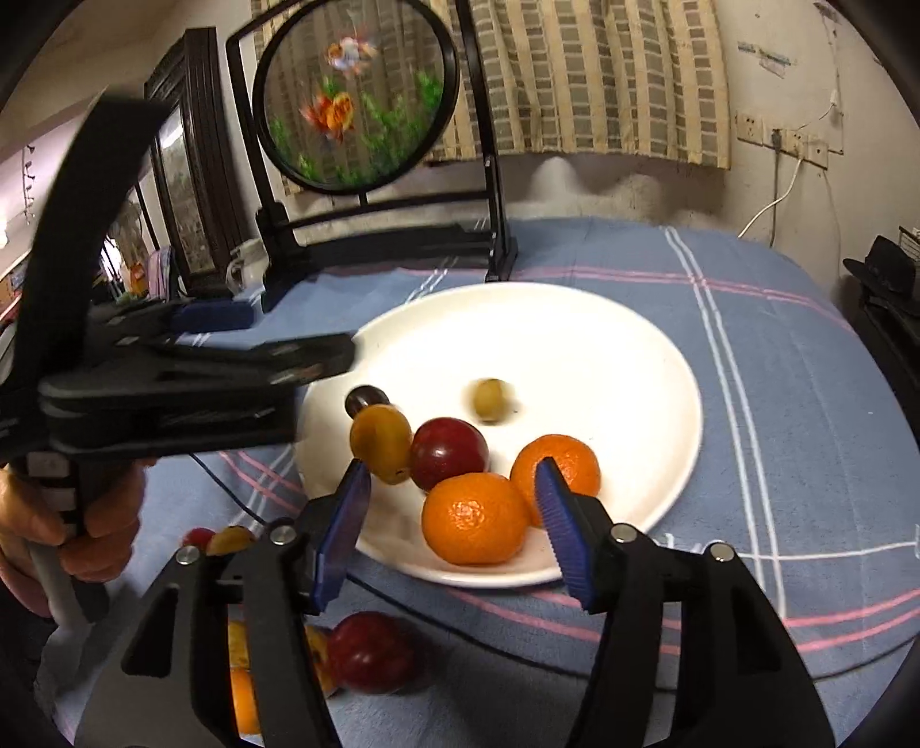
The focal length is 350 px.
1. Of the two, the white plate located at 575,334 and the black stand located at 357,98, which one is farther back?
The black stand is the more distant one.
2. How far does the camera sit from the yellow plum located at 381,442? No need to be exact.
Roughly 19 centimetres from the viewpoint.
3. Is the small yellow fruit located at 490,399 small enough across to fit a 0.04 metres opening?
Yes
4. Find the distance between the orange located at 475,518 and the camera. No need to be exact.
Maybe 13 centimetres.
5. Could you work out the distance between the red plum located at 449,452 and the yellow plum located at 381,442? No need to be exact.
Somewhere around 4 centimetres.
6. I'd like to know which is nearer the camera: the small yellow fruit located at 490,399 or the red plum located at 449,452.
the red plum
